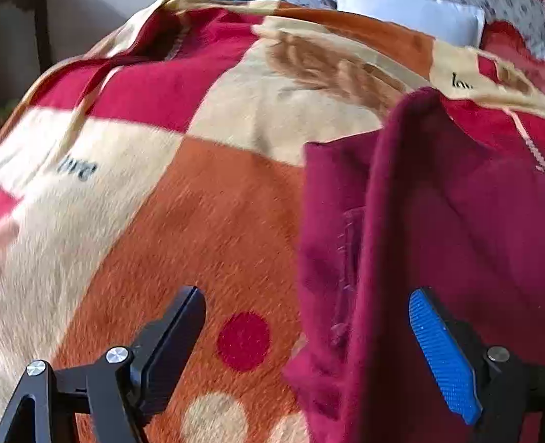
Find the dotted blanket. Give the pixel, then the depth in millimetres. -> <218, 248>, 181 millimetres
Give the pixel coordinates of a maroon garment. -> <488, 248>
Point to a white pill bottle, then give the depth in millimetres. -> No white pill bottle in view
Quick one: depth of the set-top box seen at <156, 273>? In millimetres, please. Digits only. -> No set-top box in this image
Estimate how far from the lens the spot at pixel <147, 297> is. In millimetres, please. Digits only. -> 157
